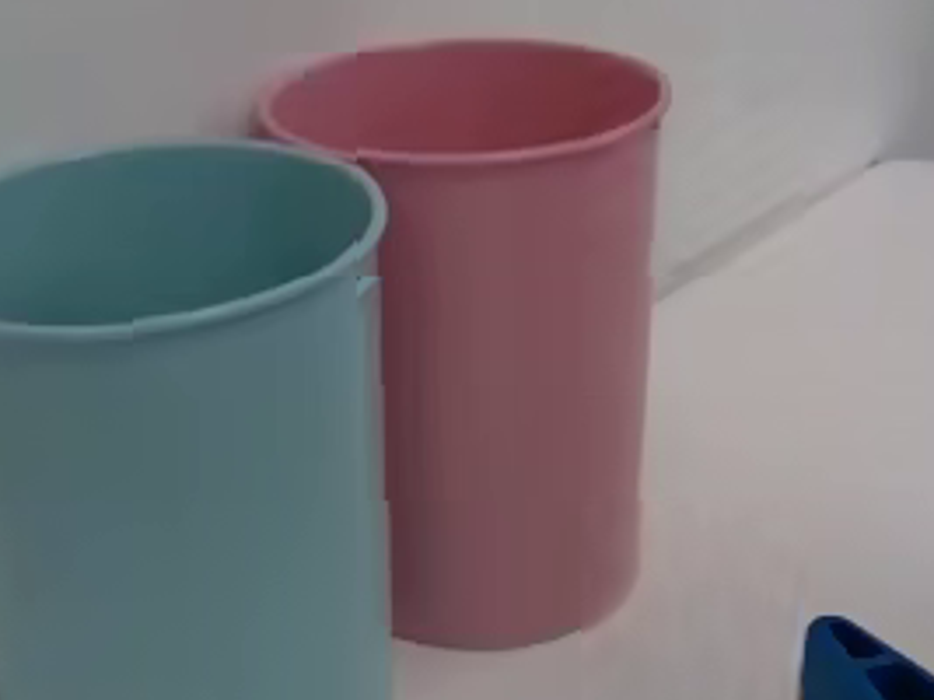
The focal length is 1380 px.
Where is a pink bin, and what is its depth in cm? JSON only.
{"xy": [519, 218], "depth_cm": 49.6}
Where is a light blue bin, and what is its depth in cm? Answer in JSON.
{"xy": [159, 442], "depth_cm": 40.1}
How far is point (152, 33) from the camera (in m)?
0.541
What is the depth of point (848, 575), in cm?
60.4
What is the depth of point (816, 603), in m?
0.588
